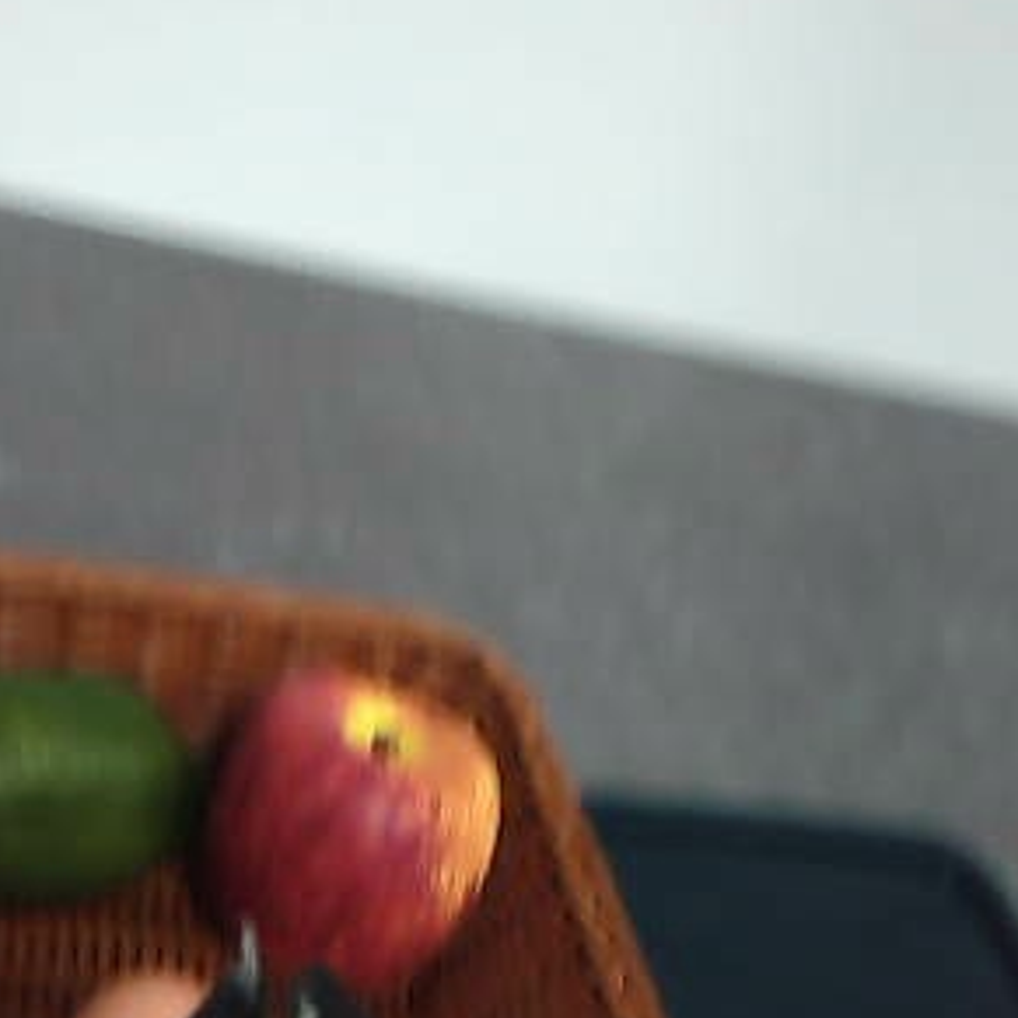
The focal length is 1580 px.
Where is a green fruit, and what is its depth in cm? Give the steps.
Position in the image: (15, 788)
Edges: (26, 673), (26, 900)
Span in the image = 900 − 673 = 227 px
Real span ≈ 5.3 cm
Depth = focal length × real span / span in the image = 1580 × 5.3 / 227 = 36.9 cm
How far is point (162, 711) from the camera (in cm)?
39.7
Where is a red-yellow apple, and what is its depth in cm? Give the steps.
Position in the image: (358, 795)
Edges: (218, 784), (480, 882)
Span in the image = √((480 − 218)² + (882 − 784)²) = 280 px
Real span ≈ 6.7 cm
Depth = focal length × real span / span in the image = 1580 × 6.7 / 280 = 37.8 cm
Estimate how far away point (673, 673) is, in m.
0.580
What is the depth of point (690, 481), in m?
0.693
